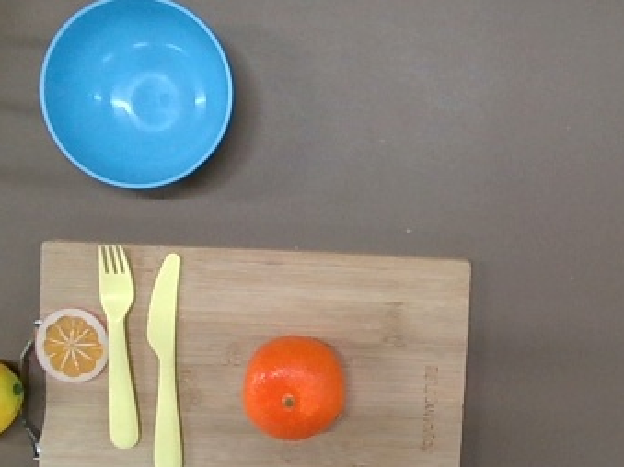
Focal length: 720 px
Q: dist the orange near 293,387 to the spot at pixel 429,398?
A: The straight-line distance between the orange near 293,387 and the spot at pixel 429,398 is 4.6 inches.
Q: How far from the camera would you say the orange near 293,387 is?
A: Relative to the camera, the orange near 293,387 sits at a depth of 19.6 inches.
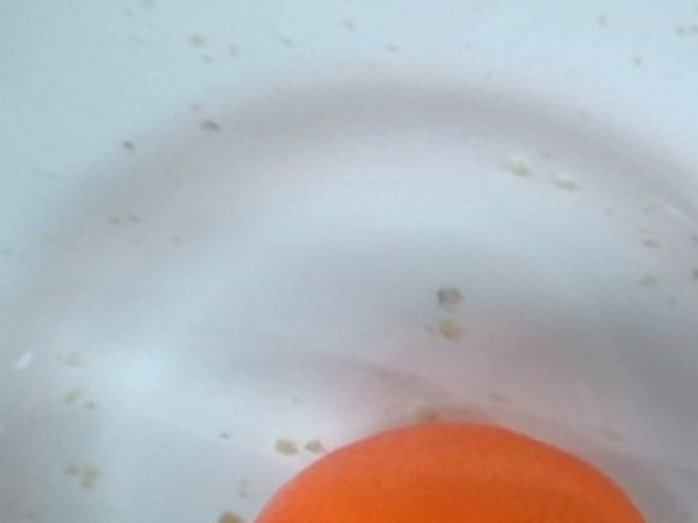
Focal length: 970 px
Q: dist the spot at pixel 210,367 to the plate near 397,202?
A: The straight-line distance between the spot at pixel 210,367 and the plate near 397,202 is 1.8 inches.
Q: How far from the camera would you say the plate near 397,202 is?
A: Relative to the camera, the plate near 397,202 sits at a depth of 6.7 inches.
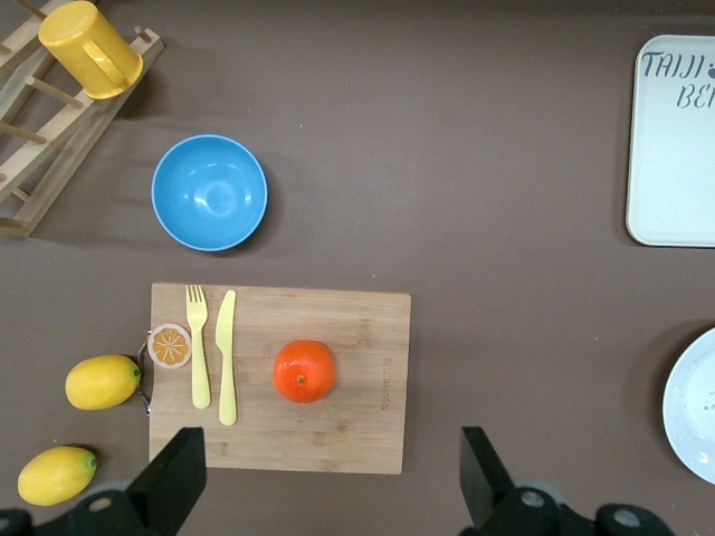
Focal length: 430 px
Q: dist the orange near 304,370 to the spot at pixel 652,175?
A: The straight-line distance between the orange near 304,370 and the spot at pixel 652,175 is 20.1 inches.
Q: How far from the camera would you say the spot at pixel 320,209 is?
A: Relative to the camera, the spot at pixel 320,209 sits at a depth of 22.0 inches.
